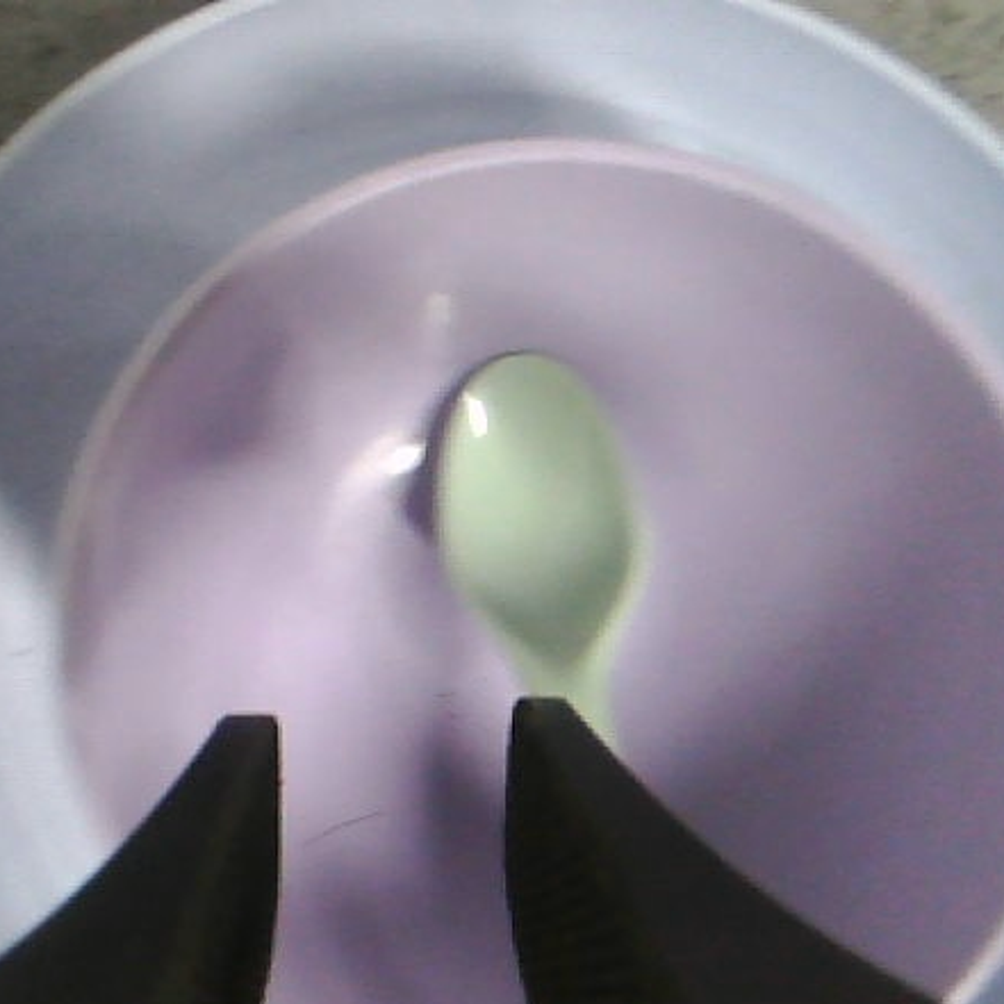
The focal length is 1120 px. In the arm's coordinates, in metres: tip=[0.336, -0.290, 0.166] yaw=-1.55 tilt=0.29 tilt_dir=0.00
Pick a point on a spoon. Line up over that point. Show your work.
Spoon: pixel (540, 513)
Going straight down, the gripper lands at: (374, 634)
Error right in the image ~ 0.027 m
Error up in the image ~ 0.021 m
Image right, in the arm's axes = (cos(yaw), sin(yaw)) = (cos(-1.55), sin(-1.55)) = (0.021, -1.000)
Image up, in the arm's axes = (-sin(yaw), cos(yaw)) = (1.000, 0.021)
Move = error right * image right + error up * image up = 0.027 * (0.021, -1.000) + 0.021 * (1.000, 0.021) = (0.022, -0.027) m
Target = tip + move = (0.336, -0.290) + (0.022, -0.027) = (0.358, -0.317) m
Distance to move = sqrt(0.022**2 + (-0.027)**2) = 0.035 m
Lined up before the move (within 0.02 m)? 0.035 >= 0.02, so no
